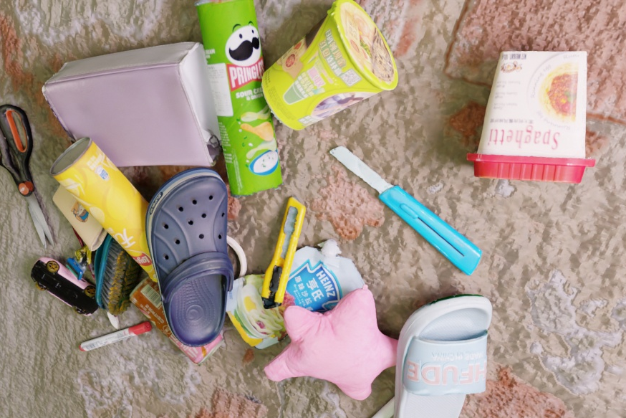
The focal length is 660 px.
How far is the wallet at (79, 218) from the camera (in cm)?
95.7
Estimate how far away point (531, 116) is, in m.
0.612
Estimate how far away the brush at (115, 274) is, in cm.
98.2
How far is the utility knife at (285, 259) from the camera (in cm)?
85.9
